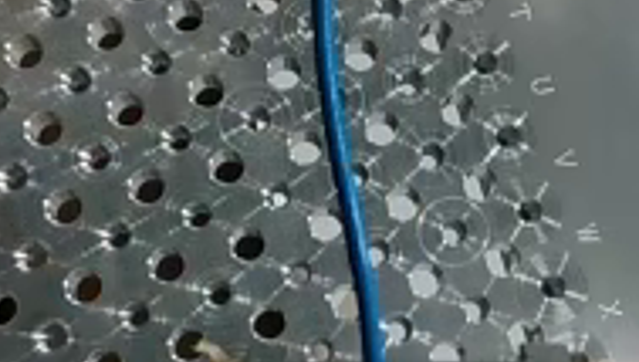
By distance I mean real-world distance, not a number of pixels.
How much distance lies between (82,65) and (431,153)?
89 millimetres

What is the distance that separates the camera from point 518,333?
24.6 centimetres

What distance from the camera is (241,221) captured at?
0.822 ft

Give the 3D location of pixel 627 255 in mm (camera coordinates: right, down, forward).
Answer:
(77, 18, 251)

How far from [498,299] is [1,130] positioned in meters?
0.128

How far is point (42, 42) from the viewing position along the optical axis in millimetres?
261

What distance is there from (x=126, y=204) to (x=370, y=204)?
59mm

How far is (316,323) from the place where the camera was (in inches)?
9.65

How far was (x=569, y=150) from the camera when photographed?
257 mm

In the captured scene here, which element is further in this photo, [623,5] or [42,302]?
[623,5]

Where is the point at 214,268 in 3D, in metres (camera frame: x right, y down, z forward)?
(-0.025, 0.021, 0.248)

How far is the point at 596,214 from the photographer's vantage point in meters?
0.253

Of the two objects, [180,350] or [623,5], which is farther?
[623,5]

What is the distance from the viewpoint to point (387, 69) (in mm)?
260

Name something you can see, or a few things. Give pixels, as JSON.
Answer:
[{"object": "blue cable", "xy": [343, 143]}]

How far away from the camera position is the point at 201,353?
245 mm
